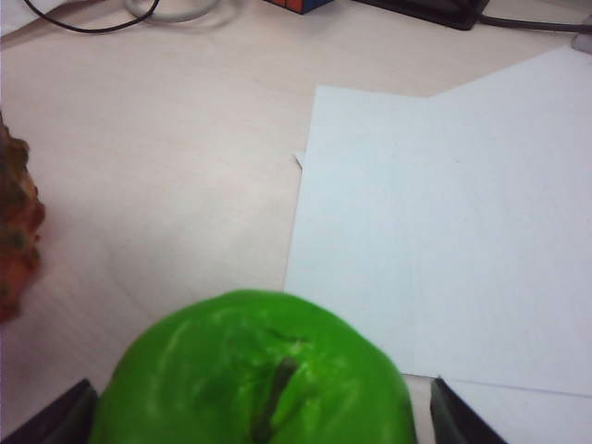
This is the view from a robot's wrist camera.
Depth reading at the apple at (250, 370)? about 8.8 cm
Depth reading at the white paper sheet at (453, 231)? about 21.3 cm
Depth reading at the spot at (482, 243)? about 20.9 cm
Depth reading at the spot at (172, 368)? about 8.7 cm
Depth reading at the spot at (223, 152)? about 24.3 cm
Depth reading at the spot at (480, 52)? about 36.3 cm
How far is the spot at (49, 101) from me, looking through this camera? about 26.4 cm
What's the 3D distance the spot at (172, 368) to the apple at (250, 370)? about 1.6 cm
